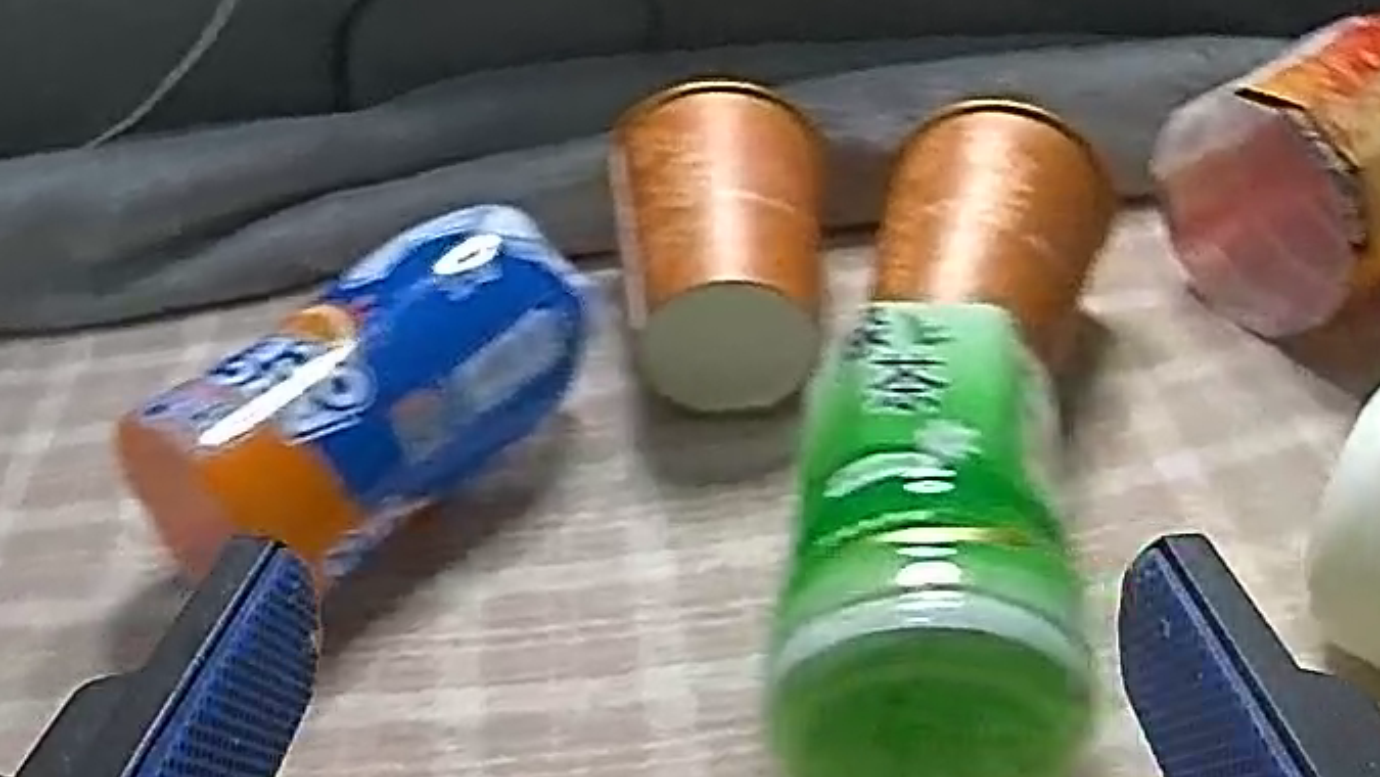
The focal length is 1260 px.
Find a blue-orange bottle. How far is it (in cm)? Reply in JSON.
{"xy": [442, 346], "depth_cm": 30.8}
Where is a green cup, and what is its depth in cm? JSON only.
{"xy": [931, 679], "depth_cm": 21.5}
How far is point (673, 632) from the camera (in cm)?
29.2
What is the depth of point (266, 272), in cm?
41.7
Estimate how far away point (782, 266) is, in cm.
34.4
